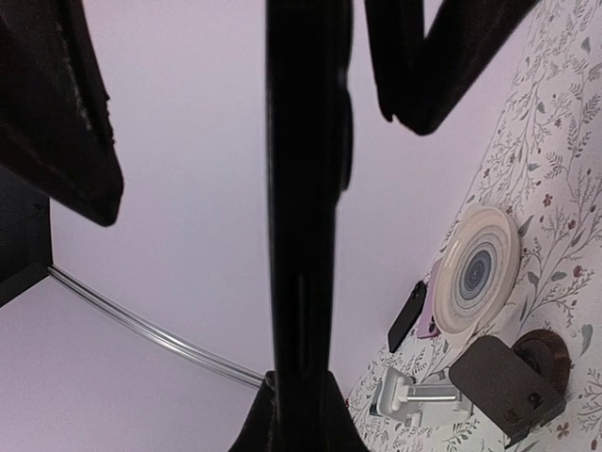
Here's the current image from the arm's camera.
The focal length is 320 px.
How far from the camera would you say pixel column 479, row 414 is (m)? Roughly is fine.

Around 0.27 m

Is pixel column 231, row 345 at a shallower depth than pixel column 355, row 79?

No

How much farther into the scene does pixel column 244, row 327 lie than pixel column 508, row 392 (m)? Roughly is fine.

Around 0.52 m

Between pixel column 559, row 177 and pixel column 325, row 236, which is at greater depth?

Pixel column 559, row 177

